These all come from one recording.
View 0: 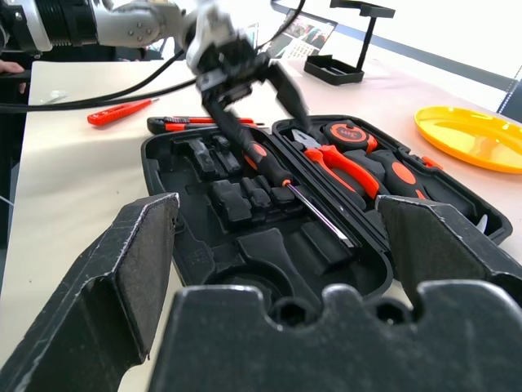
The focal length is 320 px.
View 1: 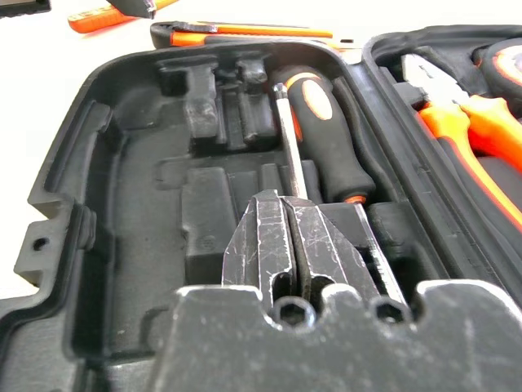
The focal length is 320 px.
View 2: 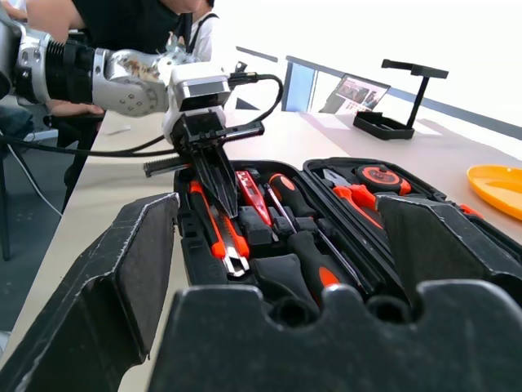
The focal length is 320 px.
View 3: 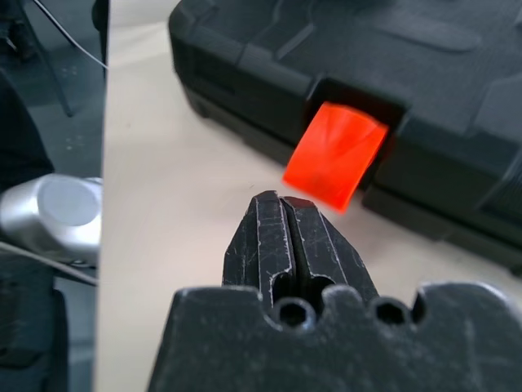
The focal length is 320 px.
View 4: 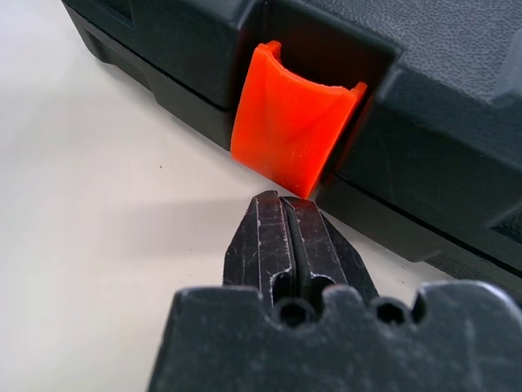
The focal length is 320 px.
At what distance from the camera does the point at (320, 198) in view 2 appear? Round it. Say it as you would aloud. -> thirty-one centimetres
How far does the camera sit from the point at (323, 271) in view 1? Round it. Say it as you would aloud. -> six centimetres
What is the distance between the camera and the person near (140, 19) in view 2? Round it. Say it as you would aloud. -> ninety-three centimetres
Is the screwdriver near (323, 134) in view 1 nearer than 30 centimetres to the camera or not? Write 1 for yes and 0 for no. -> 1
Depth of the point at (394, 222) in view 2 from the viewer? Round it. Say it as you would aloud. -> nine centimetres
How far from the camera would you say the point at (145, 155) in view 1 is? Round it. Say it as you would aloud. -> sixteen centimetres
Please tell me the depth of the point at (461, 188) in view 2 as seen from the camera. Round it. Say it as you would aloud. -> forty-eight centimetres
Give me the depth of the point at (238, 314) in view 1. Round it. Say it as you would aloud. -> five centimetres
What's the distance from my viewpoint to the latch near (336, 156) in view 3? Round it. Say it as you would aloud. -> twelve centimetres
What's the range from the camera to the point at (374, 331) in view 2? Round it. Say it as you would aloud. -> four centimetres
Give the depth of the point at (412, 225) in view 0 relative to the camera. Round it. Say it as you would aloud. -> eight centimetres
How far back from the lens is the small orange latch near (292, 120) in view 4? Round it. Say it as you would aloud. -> eight centimetres
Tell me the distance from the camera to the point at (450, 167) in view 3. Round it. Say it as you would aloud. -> twelve centimetres
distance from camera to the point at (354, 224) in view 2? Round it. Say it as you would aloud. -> twenty-eight centimetres
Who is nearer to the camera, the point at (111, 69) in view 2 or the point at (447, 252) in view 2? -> the point at (447, 252) in view 2
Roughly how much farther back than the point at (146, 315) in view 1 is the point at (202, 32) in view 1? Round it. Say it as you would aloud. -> ten centimetres
